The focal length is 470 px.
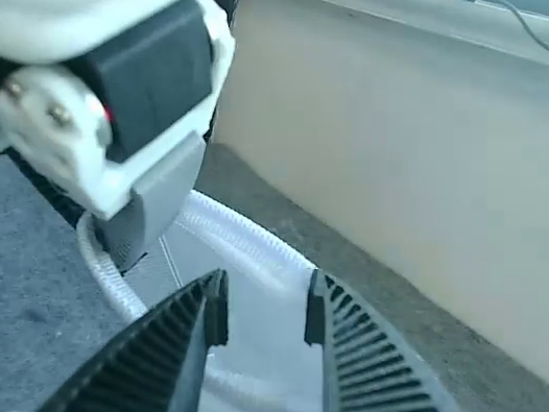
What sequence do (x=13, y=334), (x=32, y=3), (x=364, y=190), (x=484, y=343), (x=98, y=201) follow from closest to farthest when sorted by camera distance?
(x=32, y=3), (x=98, y=201), (x=13, y=334), (x=484, y=343), (x=364, y=190)

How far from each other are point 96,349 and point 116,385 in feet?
0.912

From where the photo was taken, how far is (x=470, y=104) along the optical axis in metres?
0.412

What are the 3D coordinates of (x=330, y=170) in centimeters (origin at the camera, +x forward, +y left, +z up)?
(55.2, -6.6, 4.2)

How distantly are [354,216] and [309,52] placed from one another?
195 millimetres

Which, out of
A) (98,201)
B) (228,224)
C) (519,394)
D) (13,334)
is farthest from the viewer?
(519,394)

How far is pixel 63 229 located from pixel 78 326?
5.32 inches

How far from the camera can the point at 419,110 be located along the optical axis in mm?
451

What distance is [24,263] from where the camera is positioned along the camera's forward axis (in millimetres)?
397

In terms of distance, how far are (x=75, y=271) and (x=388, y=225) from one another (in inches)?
12.32

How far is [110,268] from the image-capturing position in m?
0.139

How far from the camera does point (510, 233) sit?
41.4 cm

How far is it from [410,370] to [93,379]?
0.192 ft

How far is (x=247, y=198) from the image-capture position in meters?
0.593

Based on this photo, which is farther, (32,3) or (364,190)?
(364,190)

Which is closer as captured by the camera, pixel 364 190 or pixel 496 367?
pixel 496 367

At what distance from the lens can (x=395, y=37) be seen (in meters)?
0.448

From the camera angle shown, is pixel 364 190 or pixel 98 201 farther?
pixel 364 190

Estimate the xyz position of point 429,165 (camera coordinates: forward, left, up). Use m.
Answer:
(0.456, -0.149, 0.039)

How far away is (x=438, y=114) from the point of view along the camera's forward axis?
1.432 feet

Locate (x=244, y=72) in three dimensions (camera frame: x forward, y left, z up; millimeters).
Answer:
(630, 40, 180)

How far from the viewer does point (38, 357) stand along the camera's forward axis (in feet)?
1.042

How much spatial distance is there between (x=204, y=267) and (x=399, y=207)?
0.370 meters
